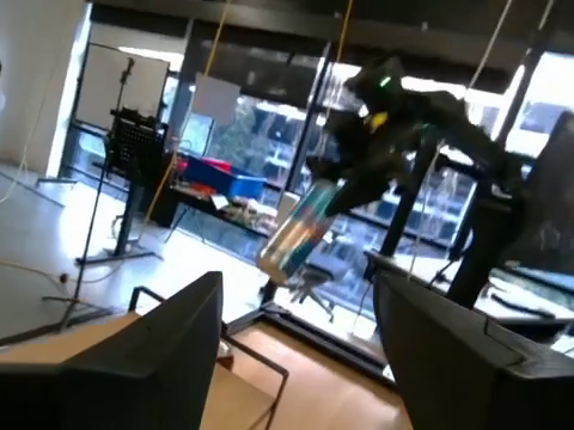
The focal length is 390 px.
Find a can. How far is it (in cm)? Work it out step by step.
Pixel: (297, 238)
Edges: (269, 274), (337, 186)
Size in pixels = √((337 − 269)² + (274 − 186)²) = 111 px
Actual size ≈ 14.6 cm
Depth = focal length × actual size / size in pixels = 390 × 14.6 / 111 = 51.3 cm
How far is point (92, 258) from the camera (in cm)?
301.1
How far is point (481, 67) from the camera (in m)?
3.063
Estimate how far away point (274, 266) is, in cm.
46.7
